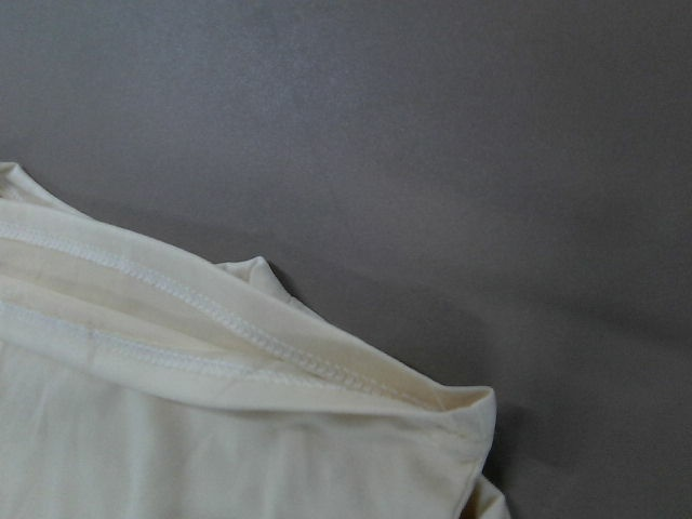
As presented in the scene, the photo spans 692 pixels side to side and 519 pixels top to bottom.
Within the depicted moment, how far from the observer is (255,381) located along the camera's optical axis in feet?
0.63

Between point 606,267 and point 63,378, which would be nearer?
point 606,267

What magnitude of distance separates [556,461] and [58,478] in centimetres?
21.5

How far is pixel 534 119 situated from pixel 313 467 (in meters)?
0.14

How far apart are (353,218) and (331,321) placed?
39mm

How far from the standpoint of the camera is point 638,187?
0.15 m

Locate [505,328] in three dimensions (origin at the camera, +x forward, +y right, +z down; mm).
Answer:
(165, 52, 23)

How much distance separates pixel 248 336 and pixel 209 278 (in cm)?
3.0

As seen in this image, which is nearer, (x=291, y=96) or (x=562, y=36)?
(x=562, y=36)

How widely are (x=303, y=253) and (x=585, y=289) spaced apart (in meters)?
0.10

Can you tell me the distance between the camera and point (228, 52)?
0.21 m

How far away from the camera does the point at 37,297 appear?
0.786 feet

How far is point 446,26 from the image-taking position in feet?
0.59

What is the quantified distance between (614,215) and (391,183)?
2.88 inches

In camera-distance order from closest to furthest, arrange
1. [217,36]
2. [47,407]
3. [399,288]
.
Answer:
[399,288] < [217,36] < [47,407]

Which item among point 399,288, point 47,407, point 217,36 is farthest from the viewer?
point 47,407

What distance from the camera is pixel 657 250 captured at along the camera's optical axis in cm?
15.1

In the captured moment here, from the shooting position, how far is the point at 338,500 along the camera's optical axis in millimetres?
177

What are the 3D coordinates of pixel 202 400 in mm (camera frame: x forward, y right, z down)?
(200, -58, 57)

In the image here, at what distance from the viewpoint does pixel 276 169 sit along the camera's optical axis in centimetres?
19.7

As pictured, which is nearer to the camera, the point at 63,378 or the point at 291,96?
the point at 291,96

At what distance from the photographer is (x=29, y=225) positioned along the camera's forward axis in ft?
0.80

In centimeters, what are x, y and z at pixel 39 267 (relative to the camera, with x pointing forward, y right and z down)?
(24.1, -14.9, 0.5)
